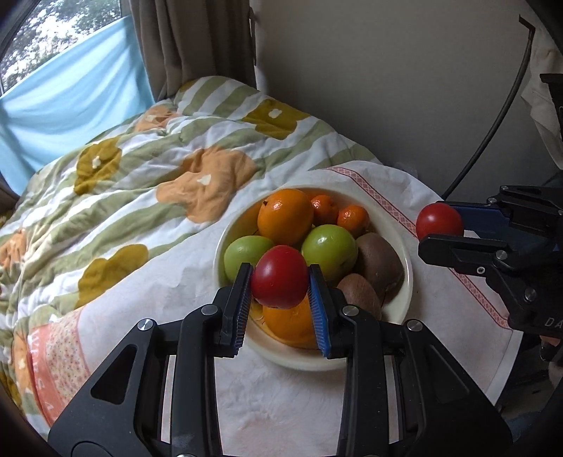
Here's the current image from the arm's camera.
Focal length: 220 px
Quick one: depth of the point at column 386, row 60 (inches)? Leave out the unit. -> 21.1
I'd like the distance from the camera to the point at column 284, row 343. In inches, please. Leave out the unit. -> 6.7
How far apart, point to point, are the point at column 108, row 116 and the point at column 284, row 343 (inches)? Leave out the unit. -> 54.1
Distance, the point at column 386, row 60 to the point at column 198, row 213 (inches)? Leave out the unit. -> 30.3
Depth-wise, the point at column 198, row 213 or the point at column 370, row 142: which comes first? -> point at column 198, row 213
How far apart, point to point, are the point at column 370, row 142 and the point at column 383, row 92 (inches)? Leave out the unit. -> 9.0
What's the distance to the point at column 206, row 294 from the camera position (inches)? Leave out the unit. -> 8.1
